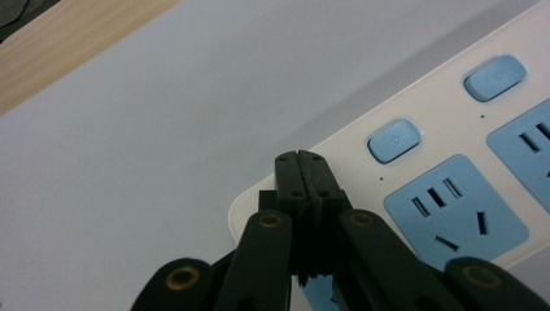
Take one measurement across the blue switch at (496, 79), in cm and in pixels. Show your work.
True span ≈ 1.1 cm
Edge pixels: (487, 65), (503, 90)
Span in pixels = √((503 − 487)² + (90 − 65)²) = 30 px
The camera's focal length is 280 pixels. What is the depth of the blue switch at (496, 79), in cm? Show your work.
Depth = focal length × true span ÷ span in pixels = 280 × 1.1 ÷ 30 = 10.3 cm
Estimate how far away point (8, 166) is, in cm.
19.3
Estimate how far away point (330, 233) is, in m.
0.077
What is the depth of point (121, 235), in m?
0.161
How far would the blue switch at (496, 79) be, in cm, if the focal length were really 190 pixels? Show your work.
Depth = focal length × true span ÷ span in pixels = 190 × 1.1 ÷ 30 = 7.0 cm
